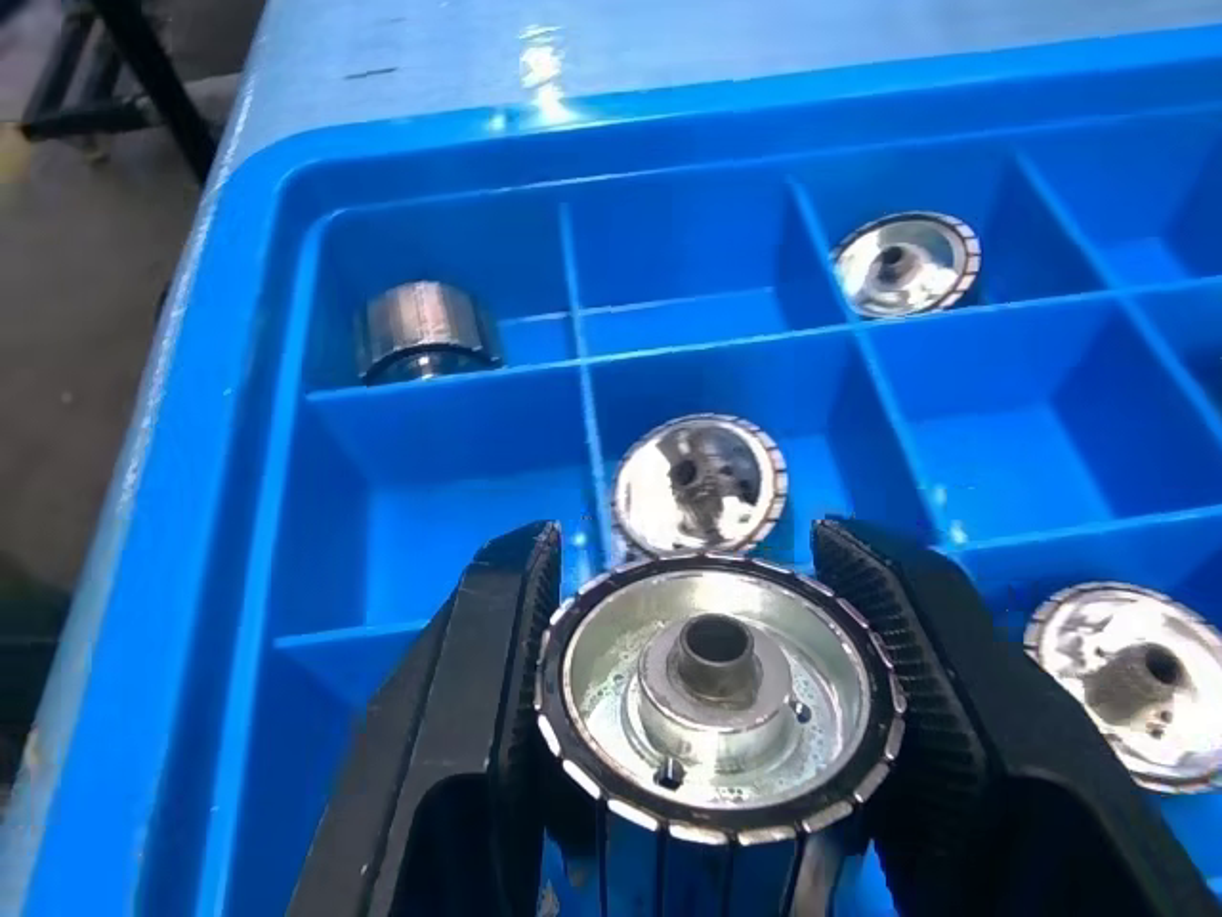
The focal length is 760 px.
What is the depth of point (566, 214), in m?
0.173
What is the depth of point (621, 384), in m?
0.152
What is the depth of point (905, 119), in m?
0.166
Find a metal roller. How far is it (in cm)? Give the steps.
Pixel: (718, 702)
Edge pixels: (543, 735), (902, 735)
Span in the image = 902 - 543 = 359 px
Real span ≈ 3.3 cm
Depth = focal length × real span / span in the image = 760 × 3.3 / 359 = 7.0 cm
